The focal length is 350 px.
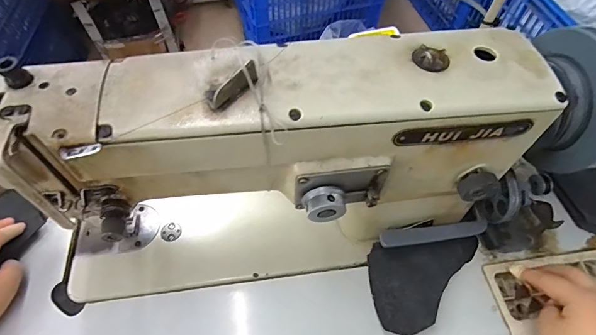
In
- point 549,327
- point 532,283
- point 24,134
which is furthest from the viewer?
point 532,283

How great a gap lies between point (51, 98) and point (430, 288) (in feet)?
1.299

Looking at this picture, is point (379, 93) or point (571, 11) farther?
point (571, 11)

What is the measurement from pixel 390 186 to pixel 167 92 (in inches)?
8.50

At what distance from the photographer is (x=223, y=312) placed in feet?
1.314

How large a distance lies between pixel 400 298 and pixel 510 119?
0.215 m

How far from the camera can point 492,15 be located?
1.900 feet

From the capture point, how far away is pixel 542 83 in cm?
27.3

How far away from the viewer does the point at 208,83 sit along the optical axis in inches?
10.26

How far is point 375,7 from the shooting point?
3.757ft

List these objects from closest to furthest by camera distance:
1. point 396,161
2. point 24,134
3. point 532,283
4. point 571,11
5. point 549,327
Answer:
point 24,134 → point 396,161 → point 549,327 → point 532,283 → point 571,11

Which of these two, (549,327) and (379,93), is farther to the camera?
(549,327)

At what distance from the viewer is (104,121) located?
243 mm

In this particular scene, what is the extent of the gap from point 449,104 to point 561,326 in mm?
239

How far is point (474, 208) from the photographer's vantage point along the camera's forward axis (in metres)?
0.415

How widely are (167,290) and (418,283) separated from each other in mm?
283

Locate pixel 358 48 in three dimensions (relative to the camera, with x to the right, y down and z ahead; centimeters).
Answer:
(4.8, -9.6, 28.4)

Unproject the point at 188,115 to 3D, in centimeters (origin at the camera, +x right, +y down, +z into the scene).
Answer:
(-7.7, -3.6, 24.6)

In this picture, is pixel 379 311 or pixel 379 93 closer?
pixel 379 93

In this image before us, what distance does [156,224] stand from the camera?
0.444m

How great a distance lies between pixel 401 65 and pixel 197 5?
1.618m

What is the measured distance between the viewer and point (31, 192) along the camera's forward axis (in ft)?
0.778

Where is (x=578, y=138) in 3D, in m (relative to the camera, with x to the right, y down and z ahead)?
(0.251, -0.026, 0.323)
